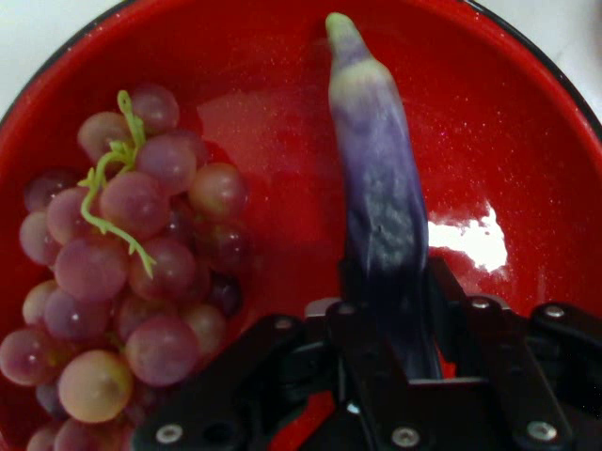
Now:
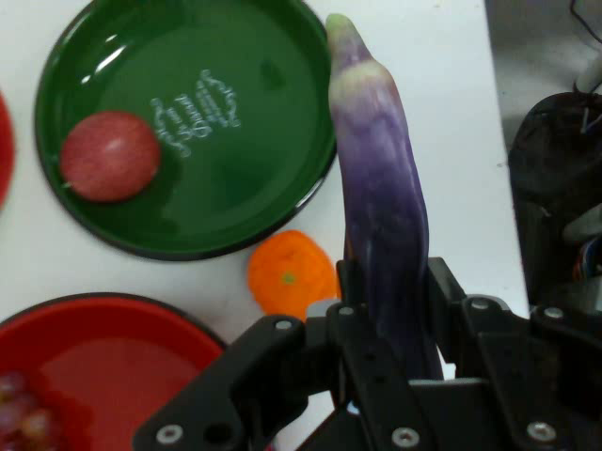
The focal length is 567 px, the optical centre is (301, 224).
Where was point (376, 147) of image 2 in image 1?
moved
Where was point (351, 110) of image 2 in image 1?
moved
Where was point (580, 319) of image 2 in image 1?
on the gripper
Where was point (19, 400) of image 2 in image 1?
[183, 148]
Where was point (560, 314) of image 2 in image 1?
on the gripper
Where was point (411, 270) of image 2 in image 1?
moved
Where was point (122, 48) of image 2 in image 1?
out of view
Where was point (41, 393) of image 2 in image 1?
[205, 146]
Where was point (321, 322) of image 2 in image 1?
on the gripper
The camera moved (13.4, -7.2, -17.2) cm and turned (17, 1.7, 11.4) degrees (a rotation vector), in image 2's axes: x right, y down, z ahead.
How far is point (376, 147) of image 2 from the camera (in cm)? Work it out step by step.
In image 1: it moved, so can't triangulate
Depth by eye ≈ 18.4 cm
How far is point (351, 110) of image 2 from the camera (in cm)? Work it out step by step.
In image 1: it moved, so can't triangulate
Depth by eye ≈ 18.7 cm
